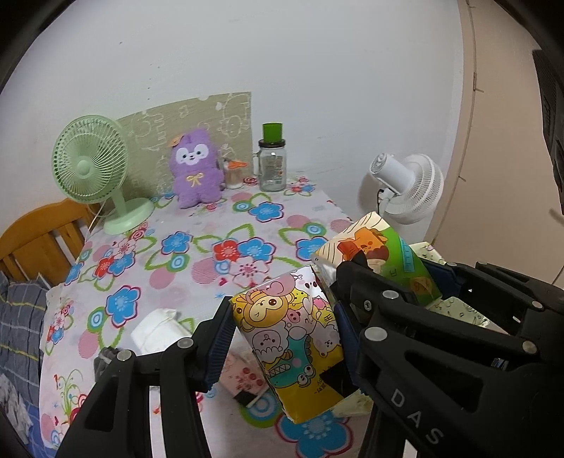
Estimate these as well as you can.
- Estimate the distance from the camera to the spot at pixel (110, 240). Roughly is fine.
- 43 centimeters
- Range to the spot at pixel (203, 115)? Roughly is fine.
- 52 centimeters
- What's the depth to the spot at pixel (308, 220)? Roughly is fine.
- 48 centimeters
